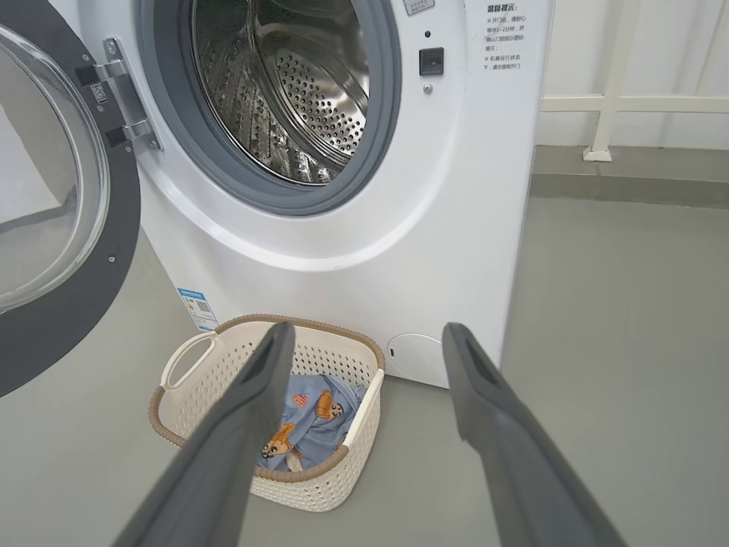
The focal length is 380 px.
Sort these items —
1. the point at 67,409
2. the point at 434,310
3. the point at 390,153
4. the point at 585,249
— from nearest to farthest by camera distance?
the point at 390,153, the point at 434,310, the point at 67,409, the point at 585,249

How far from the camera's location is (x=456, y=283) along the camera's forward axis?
43.7 centimetres

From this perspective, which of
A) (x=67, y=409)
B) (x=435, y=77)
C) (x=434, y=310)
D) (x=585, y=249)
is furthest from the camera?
(x=585, y=249)

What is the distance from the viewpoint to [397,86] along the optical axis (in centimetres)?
35.1

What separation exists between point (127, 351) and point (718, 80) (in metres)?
1.442

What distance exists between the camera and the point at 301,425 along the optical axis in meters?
0.447

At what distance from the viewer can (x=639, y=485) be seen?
0.436 meters

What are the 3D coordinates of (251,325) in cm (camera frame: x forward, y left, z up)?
(58.2, 17.7, -8.2)

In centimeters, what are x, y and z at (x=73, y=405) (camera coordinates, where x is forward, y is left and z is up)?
(64.1, 51.9, -23.5)

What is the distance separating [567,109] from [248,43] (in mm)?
779

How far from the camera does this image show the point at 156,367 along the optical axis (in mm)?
691

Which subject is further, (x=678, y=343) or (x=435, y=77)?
(x=678, y=343)

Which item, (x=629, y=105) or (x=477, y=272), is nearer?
(x=477, y=272)

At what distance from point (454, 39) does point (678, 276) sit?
689 mm

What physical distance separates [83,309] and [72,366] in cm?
41.6

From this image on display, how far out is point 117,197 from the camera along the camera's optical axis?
462mm

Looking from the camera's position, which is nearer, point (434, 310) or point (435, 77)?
point (435, 77)

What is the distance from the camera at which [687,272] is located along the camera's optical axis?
71.4 cm

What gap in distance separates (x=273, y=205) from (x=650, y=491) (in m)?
0.571

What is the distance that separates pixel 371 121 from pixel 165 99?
275 mm

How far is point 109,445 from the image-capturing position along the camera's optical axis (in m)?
0.567

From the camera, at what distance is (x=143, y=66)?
434 mm

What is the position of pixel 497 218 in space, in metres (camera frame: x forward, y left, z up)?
(0.369, -0.130, 0.054)
